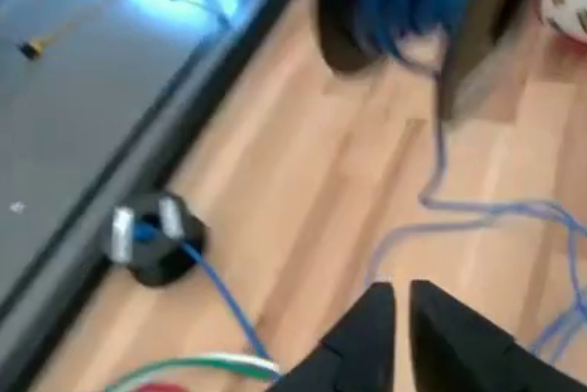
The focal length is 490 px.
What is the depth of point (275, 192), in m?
0.394
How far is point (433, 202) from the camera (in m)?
0.357
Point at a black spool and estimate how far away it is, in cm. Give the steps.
Pixel: (156, 260)
Opposite edges: (125, 266), (186, 205)
Size in pixels = √((186 - 125)² + (266 - 205)²) = 86 px
Actual size ≈ 6.0 cm
Distance = focal length · actual size / size in pixels = 490 · 6.0 / 86 = 34.2 cm
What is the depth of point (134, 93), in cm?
193.6
